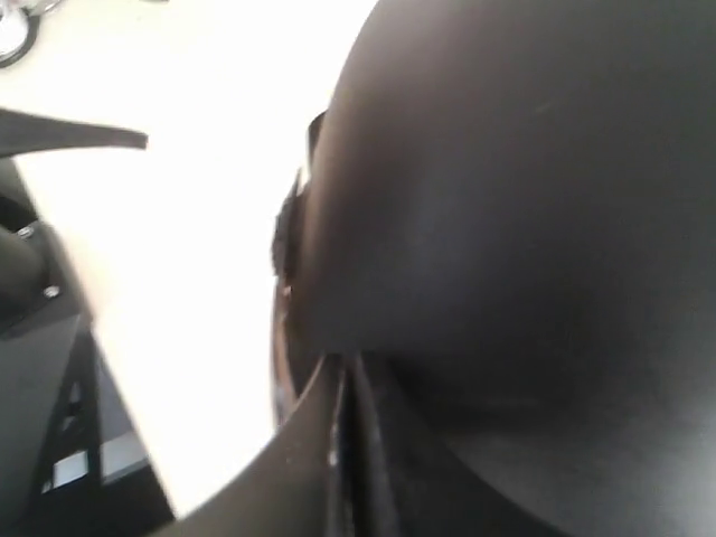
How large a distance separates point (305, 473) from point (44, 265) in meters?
0.496

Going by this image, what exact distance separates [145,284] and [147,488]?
0.171 meters

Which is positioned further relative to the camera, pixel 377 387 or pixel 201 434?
pixel 201 434

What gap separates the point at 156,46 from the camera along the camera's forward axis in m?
0.608

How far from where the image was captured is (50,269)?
0.492m

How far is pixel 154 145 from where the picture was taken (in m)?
0.559

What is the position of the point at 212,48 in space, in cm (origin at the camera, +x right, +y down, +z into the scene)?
(-15.6, -20.8, 59.9)

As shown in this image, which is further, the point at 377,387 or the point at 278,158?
the point at 278,158

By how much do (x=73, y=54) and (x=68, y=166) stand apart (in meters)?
0.141

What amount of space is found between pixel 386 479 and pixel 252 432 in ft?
1.352

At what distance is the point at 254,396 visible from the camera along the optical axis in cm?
46.2

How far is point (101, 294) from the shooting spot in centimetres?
50.7

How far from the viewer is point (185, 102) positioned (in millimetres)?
575

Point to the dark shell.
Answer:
(502, 201)

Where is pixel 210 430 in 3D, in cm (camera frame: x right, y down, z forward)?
(-11.9, 15.5, 45.5)

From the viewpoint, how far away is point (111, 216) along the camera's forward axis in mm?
537

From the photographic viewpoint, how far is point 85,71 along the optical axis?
1.978 ft
